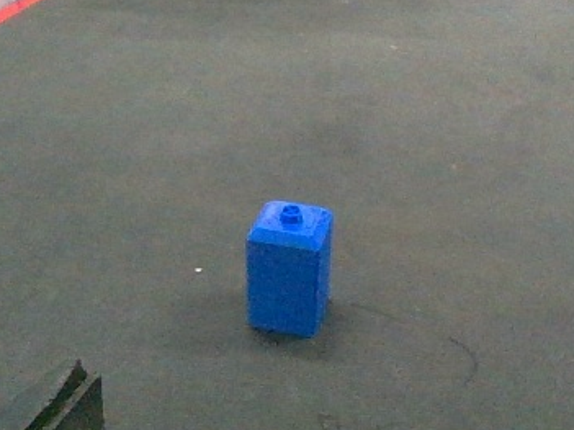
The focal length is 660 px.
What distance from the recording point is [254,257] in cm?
39.4

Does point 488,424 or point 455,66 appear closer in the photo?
point 488,424

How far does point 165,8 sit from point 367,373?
913 mm

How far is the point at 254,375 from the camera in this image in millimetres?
387

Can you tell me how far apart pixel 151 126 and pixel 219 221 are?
8.49 inches

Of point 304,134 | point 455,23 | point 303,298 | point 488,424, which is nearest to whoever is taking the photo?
point 488,424

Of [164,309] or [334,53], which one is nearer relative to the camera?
[164,309]

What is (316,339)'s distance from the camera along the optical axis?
413mm

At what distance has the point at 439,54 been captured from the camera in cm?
95.7

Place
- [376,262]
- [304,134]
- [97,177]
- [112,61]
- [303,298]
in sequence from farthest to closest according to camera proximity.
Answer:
[112,61] → [304,134] → [97,177] → [376,262] → [303,298]

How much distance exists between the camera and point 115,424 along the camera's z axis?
13.98 inches

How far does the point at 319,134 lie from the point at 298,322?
1.050ft

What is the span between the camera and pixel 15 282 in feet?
1.520

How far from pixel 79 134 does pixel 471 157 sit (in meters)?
0.399

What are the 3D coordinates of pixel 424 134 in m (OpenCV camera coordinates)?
(0.148, -0.086, 0.703)

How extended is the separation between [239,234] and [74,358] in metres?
0.167

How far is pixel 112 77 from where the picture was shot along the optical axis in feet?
2.756

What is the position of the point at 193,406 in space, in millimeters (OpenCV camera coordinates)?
(-51, 106, 367)

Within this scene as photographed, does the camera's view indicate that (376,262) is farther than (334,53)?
No

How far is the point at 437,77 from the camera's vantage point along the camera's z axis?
0.868 meters

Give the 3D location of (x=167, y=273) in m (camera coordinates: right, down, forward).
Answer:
(-0.084, 0.042, 0.473)

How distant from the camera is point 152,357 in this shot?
1.313 feet

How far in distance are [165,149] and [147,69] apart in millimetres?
255
